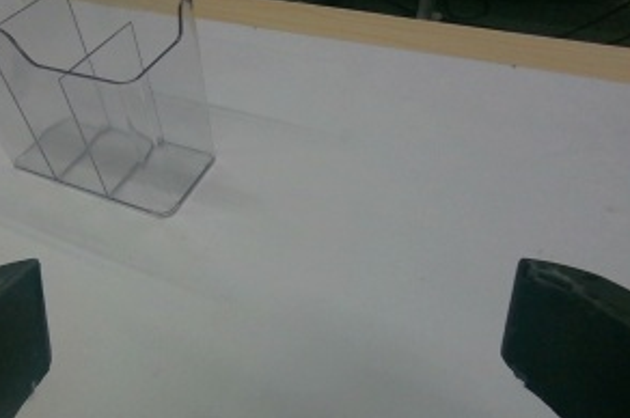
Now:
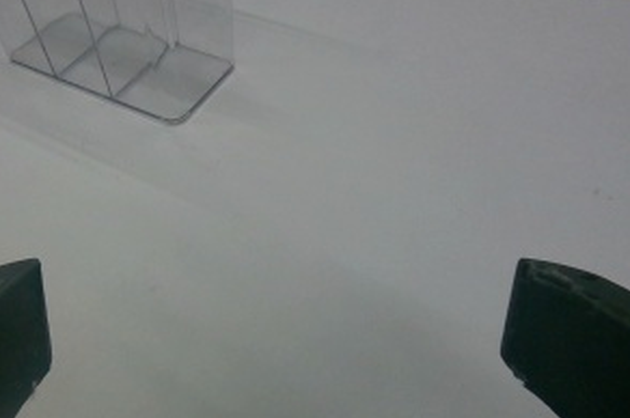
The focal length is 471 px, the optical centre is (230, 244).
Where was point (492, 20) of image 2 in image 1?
[439, 98]
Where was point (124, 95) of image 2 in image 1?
[118, 193]
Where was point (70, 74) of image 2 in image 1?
[68, 176]
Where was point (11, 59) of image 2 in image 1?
[15, 165]
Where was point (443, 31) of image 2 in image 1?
[397, 111]
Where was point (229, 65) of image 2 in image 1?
[210, 158]
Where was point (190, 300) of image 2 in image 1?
[191, 381]
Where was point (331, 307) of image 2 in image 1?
[316, 378]
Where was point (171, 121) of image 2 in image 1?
[162, 214]
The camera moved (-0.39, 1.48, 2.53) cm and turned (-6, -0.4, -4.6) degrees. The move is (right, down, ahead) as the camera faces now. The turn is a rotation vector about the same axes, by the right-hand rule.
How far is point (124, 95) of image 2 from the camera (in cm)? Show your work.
Same point in image 1: (118, 193)
Lens distortion: small
With the camera's turn undone = (118, 193) rotated by (6, 0.4, 4.6) degrees = (126, 134)
Shift in y = 134 - 95 = 39 px
Pixels from centre = 134 - 244 = -110 px
Depth = (focal length × move down - pixels from centre × move ahead) / shift = (471 × 1.48 - (-110) × 2.53) / 39 = (697.08 - (-278.3)) / 39 = 975.38 / 39 = 25.0 cm
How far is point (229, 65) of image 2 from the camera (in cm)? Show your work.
Same point in image 1: (210, 158)
Lens distortion: small
With the camera's turn undone = (210, 158) rotated by (6, 0.4, 4.6) degrees = (222, 105)
Shift in y = 105 - 65 = 40 px
Pixels from centre = 105 - 244 = -139 px
Depth = (focal length × move down - pixels from centre × move ahead) / shift = (471 × 1.48 - (-139) × 2.53) / 40 = (697.08 - (-351.67)) / 40 = 1048.75 / 40 = 26.2 cm
